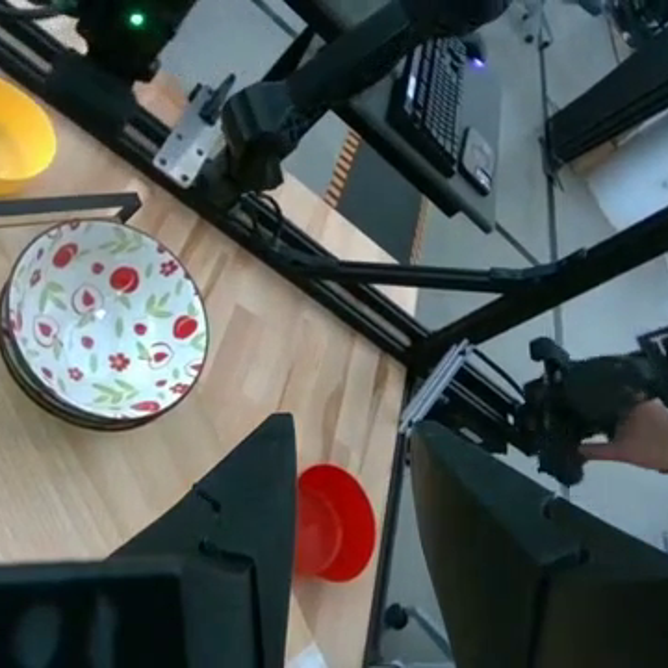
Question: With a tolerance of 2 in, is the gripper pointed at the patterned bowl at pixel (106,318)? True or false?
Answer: false

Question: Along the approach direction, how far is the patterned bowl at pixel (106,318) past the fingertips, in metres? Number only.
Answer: 0.270

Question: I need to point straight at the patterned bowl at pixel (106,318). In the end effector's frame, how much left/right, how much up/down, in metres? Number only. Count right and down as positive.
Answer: -0.140, 0.063

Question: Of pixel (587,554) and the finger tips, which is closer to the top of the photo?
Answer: the finger tips

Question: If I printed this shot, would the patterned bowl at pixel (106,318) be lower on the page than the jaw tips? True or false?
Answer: false

